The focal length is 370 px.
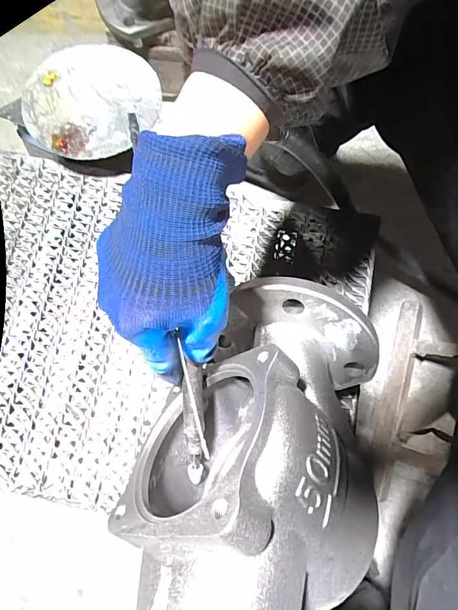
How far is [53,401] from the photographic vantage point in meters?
0.41

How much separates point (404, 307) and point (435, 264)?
0.338 ft

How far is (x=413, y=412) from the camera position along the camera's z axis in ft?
2.01

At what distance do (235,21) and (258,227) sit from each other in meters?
0.30

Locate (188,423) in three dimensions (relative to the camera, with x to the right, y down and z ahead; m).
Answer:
(-0.031, 0.090, 0.282)

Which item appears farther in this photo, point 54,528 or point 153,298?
point 54,528

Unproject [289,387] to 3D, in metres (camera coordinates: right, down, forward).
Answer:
(0.039, 0.053, 0.237)

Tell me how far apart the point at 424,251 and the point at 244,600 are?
640 millimetres

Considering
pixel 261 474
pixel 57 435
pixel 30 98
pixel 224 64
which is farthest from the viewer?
pixel 30 98

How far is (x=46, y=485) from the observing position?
0.39 metres

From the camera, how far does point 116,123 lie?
1.438ft

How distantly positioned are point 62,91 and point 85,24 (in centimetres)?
35.0

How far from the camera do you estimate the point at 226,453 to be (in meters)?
0.32

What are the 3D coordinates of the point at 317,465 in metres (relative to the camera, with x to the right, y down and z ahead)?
(0.050, 0.091, 0.211)

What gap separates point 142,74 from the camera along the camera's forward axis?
452 millimetres

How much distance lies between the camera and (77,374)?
42.1 cm

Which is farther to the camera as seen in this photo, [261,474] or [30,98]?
[30,98]

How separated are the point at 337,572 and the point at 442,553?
0.361 feet

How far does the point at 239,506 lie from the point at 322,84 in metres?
0.20

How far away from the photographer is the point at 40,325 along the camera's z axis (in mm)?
433

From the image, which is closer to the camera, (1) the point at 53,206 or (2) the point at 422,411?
(1) the point at 53,206

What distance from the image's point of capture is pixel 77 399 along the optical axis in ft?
1.36

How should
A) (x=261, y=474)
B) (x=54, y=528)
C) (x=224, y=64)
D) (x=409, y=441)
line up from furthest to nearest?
(x=409, y=441)
(x=54, y=528)
(x=261, y=474)
(x=224, y=64)
